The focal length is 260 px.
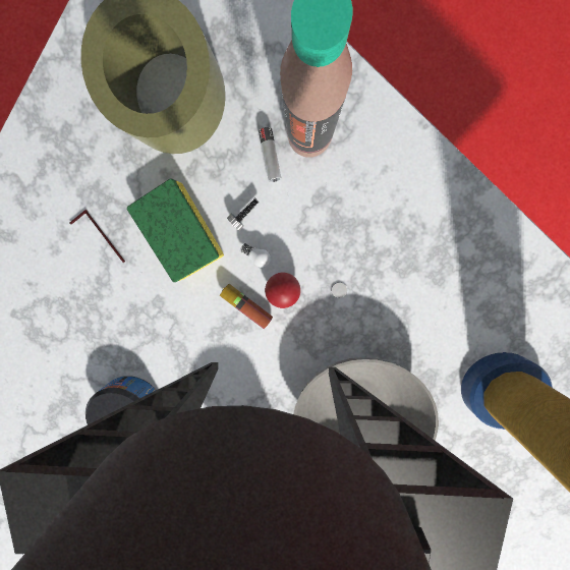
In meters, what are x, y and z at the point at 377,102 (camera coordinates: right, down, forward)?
(0.094, -0.186, 0.261)

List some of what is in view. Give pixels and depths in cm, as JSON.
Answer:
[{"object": "battery", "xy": [245, 305], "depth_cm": 29.2}, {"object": "sponge", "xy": [175, 230], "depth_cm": 27.3}, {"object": "ball", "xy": [282, 290], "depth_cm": 26.4}, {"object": "bulb", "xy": [257, 254], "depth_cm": 27.9}, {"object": "bolt", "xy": [241, 215], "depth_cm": 27.7}, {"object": "bottle", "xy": [316, 72], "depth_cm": 14.7}]

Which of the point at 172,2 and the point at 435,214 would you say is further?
the point at 435,214

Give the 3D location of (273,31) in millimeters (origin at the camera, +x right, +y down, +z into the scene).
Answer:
(-12, -252, 254)

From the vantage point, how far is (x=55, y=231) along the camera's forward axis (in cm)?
30.6

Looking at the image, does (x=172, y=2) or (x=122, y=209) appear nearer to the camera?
(x=172, y=2)

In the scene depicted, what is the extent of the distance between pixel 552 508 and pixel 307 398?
14.36 inches

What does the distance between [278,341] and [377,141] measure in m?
0.248

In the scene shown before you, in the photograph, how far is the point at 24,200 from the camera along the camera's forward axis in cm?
30.1

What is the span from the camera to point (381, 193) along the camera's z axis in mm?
277

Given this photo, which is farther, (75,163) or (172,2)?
(75,163)

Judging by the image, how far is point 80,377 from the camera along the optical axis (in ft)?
1.124

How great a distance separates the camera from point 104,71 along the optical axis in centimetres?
22.7

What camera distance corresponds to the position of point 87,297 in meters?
0.320

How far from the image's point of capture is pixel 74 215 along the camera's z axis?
301 mm

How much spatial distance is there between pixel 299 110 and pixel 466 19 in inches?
42.67

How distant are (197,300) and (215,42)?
27.3 cm

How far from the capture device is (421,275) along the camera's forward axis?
0.291 m
